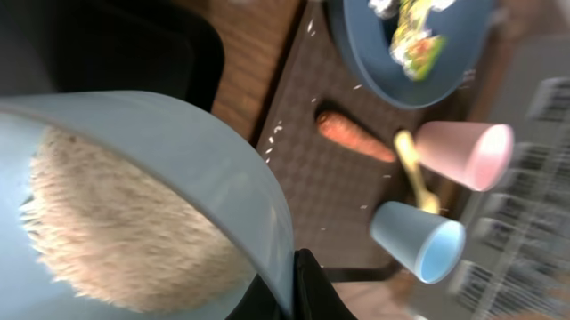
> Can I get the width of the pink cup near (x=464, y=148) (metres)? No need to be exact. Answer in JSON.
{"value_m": 0.07}
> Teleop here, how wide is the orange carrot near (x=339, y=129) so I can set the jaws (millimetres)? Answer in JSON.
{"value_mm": 23}
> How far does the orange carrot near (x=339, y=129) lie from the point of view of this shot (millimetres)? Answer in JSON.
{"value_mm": 274}
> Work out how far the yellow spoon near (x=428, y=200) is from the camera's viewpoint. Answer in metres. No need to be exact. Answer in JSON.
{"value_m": 0.40}
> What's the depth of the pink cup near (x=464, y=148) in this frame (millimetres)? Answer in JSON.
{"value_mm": 309}
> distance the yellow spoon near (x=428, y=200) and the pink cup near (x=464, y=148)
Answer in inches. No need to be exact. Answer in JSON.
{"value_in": 4}
